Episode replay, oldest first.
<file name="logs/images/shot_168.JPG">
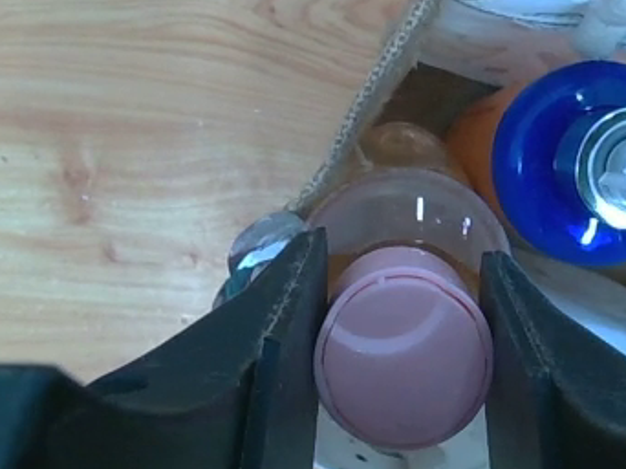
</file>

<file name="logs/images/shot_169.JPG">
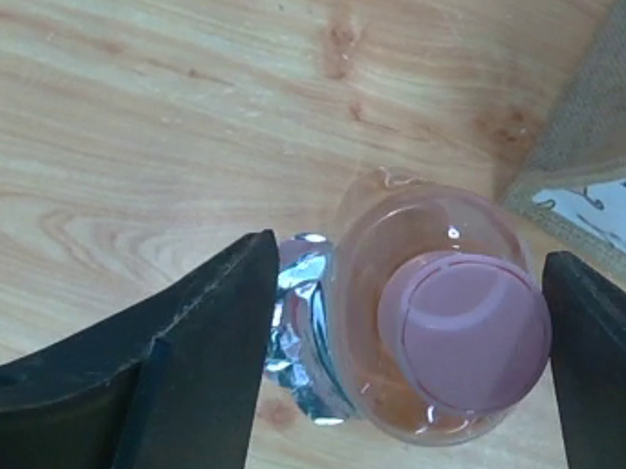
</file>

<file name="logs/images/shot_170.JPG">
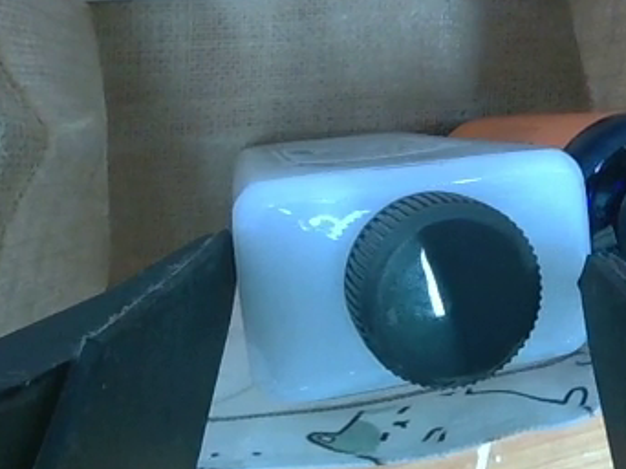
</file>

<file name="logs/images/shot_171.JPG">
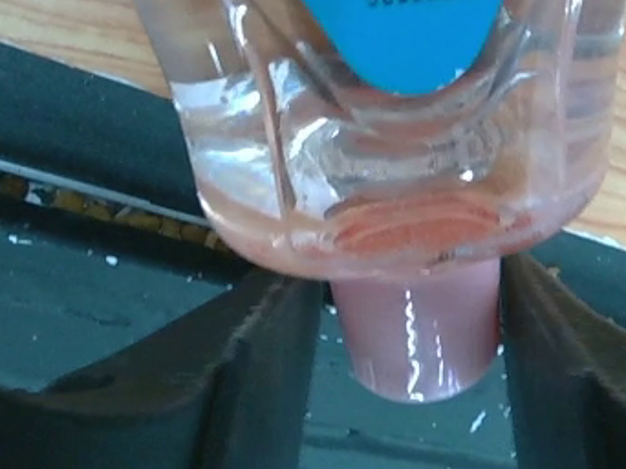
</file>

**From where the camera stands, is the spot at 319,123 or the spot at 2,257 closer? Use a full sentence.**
The spot at 319,123 and the spot at 2,257 differ in depth, and the closer of them is the spot at 319,123.

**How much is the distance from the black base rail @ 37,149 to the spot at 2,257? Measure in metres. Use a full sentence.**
The segment joining the black base rail @ 37,149 and the spot at 2,257 has a length of 0.023 m.

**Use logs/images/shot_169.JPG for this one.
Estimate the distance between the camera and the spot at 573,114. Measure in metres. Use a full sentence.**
In camera coordinates, the spot at 573,114 has a depth of 0.318 m.

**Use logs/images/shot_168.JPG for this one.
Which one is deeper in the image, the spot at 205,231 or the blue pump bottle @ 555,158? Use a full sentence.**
Given the blue pump bottle @ 555,158 and the spot at 205,231, the farther one from the lens is the spot at 205,231.

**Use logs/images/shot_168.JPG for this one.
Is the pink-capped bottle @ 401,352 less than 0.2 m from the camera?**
Yes.

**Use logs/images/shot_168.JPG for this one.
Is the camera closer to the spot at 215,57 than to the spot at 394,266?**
No.

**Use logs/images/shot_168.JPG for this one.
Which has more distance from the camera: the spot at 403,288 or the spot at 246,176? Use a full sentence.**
Of the spot at 246,176 and the spot at 403,288, the one farther from the camera is the spot at 246,176.

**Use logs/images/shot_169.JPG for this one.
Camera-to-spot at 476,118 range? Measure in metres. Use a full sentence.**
The spot at 476,118 sits 0.334 m from the camera.

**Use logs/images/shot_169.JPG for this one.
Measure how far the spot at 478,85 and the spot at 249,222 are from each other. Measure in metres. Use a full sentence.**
The 3D distance between the spot at 478,85 and the spot at 249,222 comes to 0.126 m.

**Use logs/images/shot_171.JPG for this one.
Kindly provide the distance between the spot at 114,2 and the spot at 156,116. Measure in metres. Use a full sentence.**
The distance of the spot at 114,2 from the spot at 156,116 is about 0.028 m.

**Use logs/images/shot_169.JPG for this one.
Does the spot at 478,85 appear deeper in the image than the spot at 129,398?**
Yes.

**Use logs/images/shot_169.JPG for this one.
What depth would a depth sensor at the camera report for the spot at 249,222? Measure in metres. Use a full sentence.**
The spot at 249,222 is at a depth of 0.333 m.

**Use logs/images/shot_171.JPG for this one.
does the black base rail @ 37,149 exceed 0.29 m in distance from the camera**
No.

